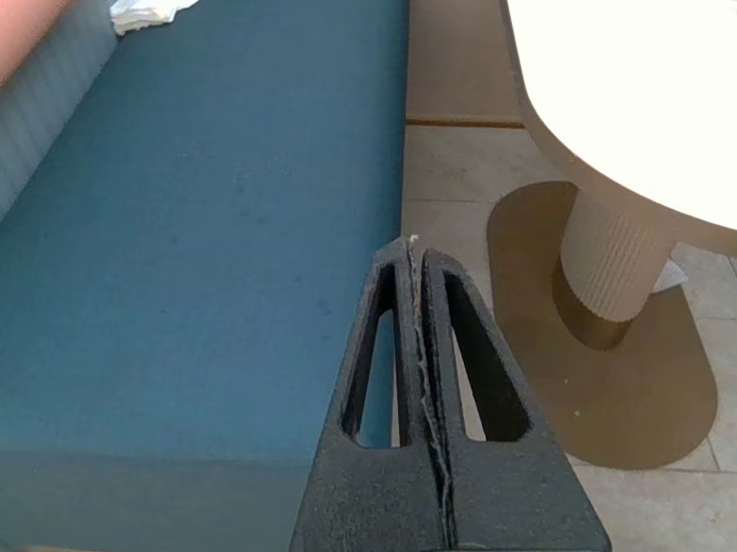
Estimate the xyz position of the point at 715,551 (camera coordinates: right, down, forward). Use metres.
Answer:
(0.573, 0.455, 1.004)

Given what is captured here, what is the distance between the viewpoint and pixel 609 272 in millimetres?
1071

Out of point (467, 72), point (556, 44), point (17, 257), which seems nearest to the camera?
point (556, 44)

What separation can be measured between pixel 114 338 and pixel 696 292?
122.1cm

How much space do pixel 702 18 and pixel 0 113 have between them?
0.811 metres

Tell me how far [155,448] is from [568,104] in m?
0.462

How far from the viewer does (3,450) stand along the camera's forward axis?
58.6cm

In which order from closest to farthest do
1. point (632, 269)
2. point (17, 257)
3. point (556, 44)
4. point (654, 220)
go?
1. point (654, 220)
2. point (556, 44)
3. point (17, 257)
4. point (632, 269)

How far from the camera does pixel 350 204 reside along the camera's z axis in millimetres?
788

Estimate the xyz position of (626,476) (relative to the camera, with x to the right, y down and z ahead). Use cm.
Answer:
(46.1, 35.8, 109.1)

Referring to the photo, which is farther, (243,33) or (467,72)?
(467,72)

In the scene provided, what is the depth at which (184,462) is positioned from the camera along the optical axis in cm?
57.3

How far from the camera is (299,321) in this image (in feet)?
2.171

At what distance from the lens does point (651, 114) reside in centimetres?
41.3

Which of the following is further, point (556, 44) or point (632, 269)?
point (632, 269)

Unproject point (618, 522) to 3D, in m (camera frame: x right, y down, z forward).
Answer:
(0.425, 0.418, 1.033)

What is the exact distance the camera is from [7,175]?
80.4 centimetres

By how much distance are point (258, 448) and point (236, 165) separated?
43.0cm

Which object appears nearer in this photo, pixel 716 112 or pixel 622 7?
pixel 716 112

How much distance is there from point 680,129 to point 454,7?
1239 millimetres

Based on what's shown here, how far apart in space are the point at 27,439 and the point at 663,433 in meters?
1.035

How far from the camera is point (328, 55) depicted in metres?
1.044

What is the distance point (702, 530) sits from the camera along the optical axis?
102.7 cm
